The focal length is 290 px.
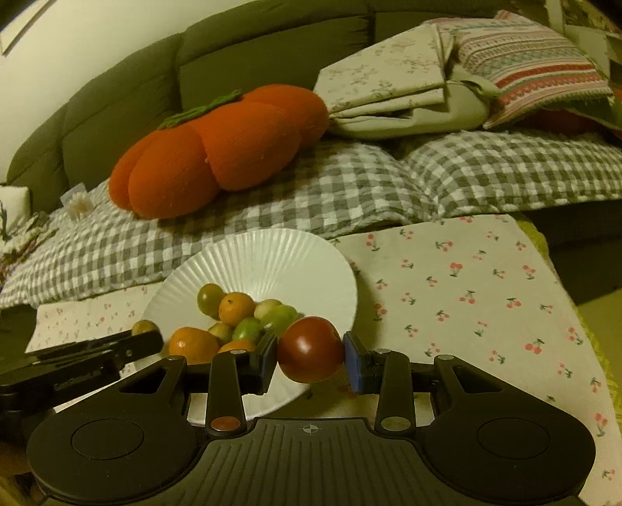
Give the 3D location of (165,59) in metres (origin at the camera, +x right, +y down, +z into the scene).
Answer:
(-0.466, -0.666, 0.653)

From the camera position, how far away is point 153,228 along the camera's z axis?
36.8 cm

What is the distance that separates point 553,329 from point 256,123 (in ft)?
1.221

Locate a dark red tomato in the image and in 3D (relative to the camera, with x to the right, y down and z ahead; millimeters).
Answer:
(310, 349), at (-1, 36, 128)

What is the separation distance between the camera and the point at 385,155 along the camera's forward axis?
0.415m

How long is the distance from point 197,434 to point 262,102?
0.381 m

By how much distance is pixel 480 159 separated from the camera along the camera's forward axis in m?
0.318

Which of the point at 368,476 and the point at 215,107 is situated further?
the point at 215,107

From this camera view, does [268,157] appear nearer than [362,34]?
Yes

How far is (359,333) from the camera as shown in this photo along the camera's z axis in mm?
242

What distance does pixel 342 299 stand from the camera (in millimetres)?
228

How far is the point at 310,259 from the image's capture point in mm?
276

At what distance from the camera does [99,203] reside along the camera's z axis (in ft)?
1.883

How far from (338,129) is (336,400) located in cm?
42.1

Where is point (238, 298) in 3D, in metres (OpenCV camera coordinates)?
(-0.068, 0.026, 0.260)

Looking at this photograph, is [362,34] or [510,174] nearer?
[510,174]

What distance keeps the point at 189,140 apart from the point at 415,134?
0.368 meters

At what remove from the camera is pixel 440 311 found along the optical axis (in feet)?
0.766
